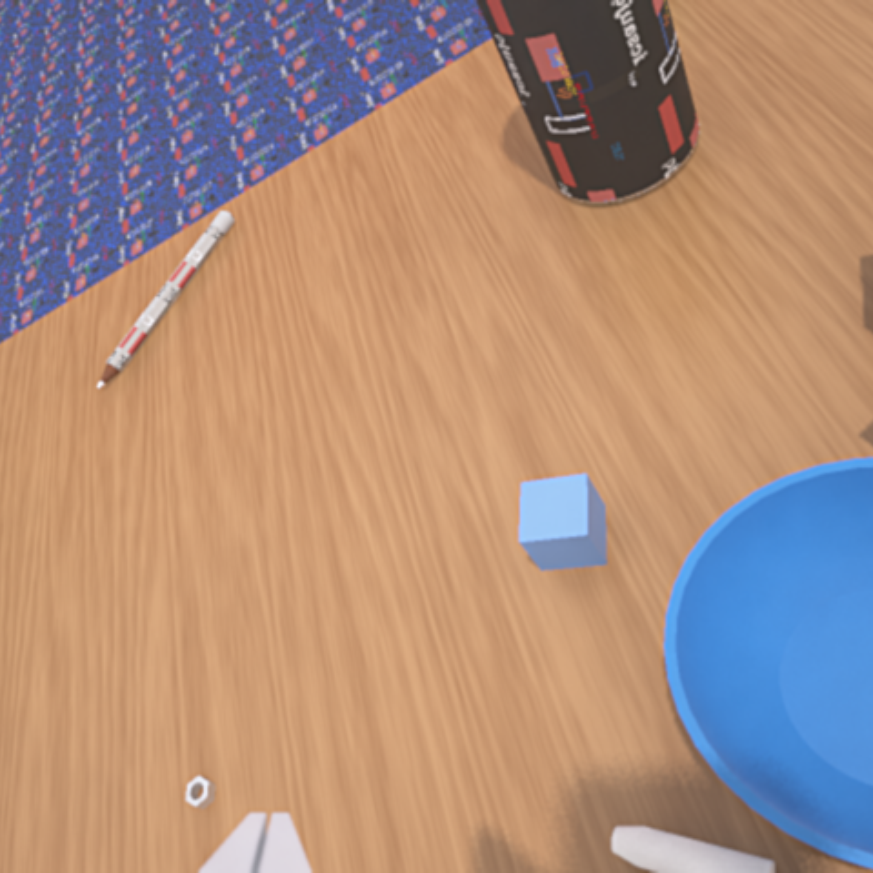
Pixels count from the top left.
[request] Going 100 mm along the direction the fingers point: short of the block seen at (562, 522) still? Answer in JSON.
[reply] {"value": true}
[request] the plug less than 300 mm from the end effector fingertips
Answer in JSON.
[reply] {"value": true}
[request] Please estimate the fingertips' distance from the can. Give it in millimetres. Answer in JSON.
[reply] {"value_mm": 316}
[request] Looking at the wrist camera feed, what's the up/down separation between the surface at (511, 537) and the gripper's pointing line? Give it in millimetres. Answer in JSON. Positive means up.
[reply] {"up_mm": 7}
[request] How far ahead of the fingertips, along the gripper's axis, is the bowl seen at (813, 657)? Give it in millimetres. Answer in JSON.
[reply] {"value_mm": 138}
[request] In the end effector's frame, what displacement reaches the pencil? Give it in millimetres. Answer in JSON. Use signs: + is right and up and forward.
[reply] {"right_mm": -94, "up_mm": 120, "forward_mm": 413}
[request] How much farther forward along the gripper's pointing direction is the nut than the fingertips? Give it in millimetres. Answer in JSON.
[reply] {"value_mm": 217}
